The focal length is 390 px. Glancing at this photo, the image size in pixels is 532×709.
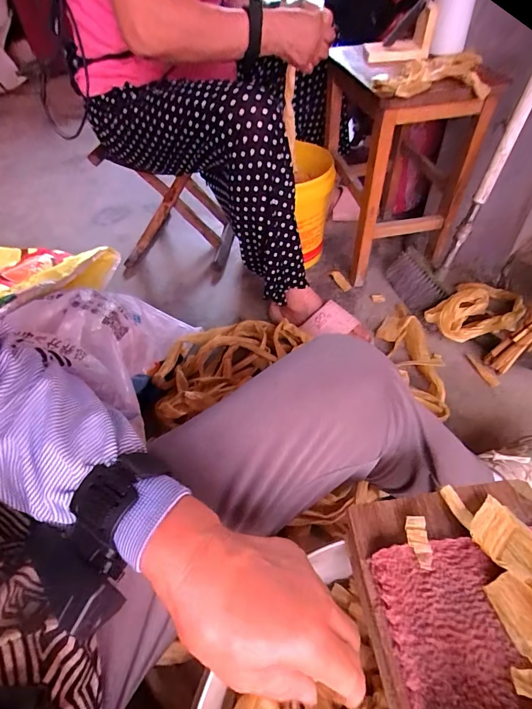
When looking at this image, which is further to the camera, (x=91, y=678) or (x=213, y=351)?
(x=213, y=351)

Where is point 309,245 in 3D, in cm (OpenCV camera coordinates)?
(10.9, -27.5, 98.3)

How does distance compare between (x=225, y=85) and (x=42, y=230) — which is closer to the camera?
(x=225, y=85)

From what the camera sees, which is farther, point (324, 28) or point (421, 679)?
point (324, 28)

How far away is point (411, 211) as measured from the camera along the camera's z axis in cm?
114.3

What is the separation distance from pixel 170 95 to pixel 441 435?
67.1 centimetres

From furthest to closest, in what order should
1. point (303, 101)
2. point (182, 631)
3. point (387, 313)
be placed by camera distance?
point (303, 101) > point (387, 313) > point (182, 631)

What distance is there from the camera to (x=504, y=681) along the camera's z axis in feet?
0.79

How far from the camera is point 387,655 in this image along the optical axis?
0.26 meters

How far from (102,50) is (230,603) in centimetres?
87.7

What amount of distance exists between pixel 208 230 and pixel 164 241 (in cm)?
14.5

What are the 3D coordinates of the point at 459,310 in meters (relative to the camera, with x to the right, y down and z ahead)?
(0.405, -0.092, 0.819)

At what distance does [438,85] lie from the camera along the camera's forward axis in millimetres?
677

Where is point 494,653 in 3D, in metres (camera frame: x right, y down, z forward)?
(0.146, 0.191, 0.250)

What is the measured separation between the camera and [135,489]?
0.23m

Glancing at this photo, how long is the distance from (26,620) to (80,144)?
1.79 m

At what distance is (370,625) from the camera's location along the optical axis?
277 millimetres

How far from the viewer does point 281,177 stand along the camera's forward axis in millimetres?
642

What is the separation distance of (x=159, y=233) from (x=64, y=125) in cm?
112.3

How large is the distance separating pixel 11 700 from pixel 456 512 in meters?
0.31

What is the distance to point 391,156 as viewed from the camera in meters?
1.06

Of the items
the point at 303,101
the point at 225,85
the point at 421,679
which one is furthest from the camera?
the point at 303,101

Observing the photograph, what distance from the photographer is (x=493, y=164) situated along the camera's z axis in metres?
0.71
